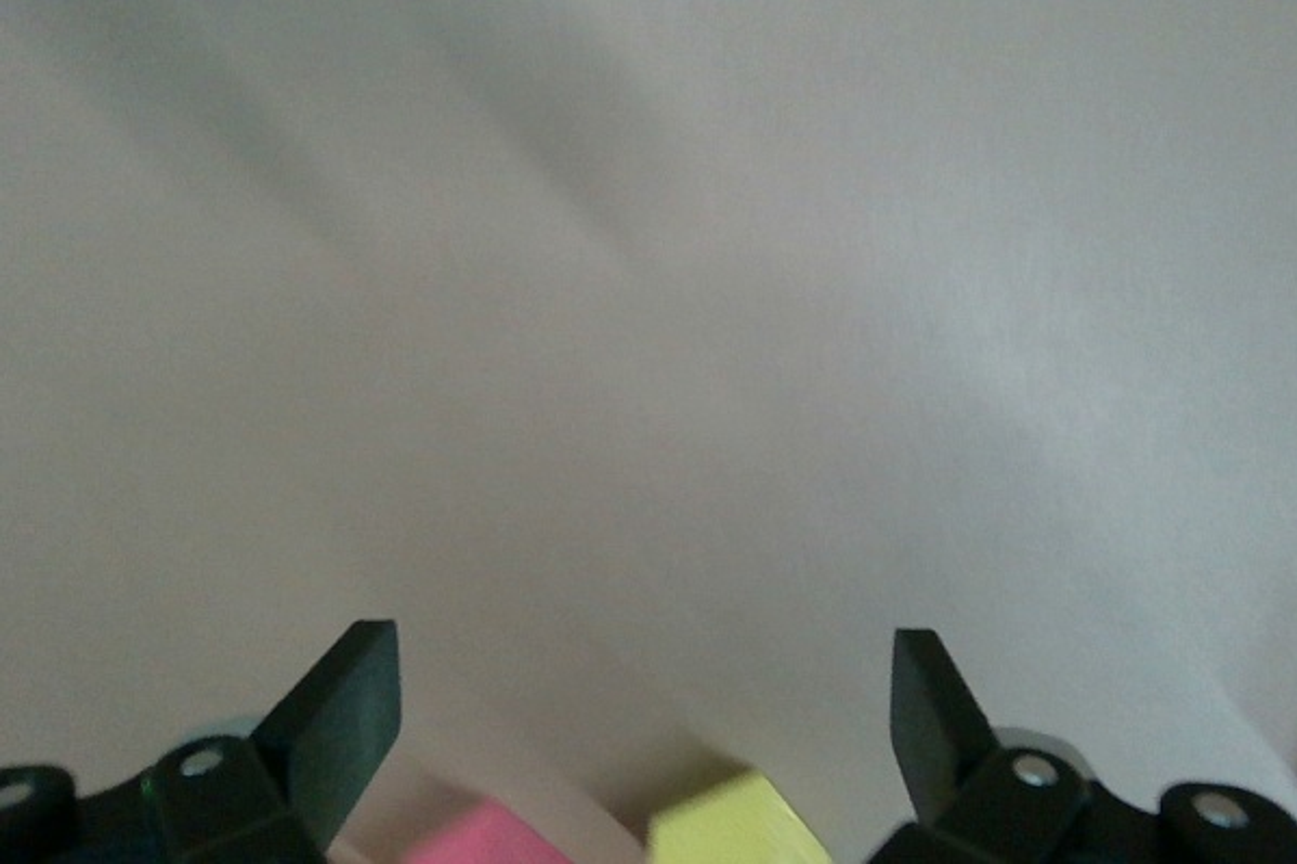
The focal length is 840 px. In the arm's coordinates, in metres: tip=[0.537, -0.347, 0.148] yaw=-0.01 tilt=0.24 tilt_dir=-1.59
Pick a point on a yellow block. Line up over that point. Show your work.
Yellow block: pixel (739, 821)
Going straight down, the gripper lands at: (671, 386)
Error right in the picture ≈ 0.024 m
Error up in the picture ≈ -0.193 m
Picture right, in the arm's axes = (cos(yaw), sin(yaw)) = (cos(-0.01), sin(-0.01)) = (1.000, -0.010)
Picture up, in the arm's axes = (-sin(yaw), cos(yaw)) = (0.010, 1.000)
Move = error right × picture right + error up × picture up = 0.024 × (1.000, -0.010) + (-0.193) × (0.010, 1.000) = (0.022, -0.193) m
Goal = tip + move = (0.537, -0.347) + (0.022, -0.193) = (0.559, -0.540) m
Distance to move = √(0.022² + (-0.193)²) = 0.194 m
Lined up before the move (within 0.02 m)? 0.194 ≥ 0.02, so no
